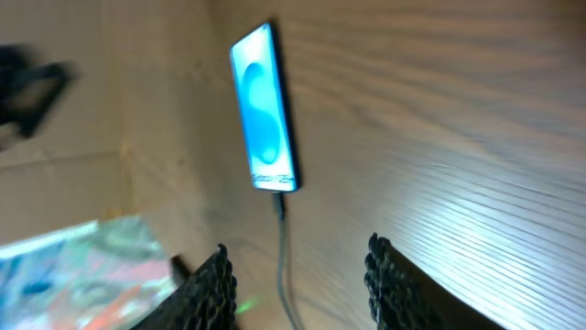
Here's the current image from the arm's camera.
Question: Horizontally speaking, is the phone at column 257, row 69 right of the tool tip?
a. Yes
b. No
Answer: b

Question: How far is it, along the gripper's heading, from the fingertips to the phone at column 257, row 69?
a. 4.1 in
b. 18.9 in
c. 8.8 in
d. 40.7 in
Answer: c

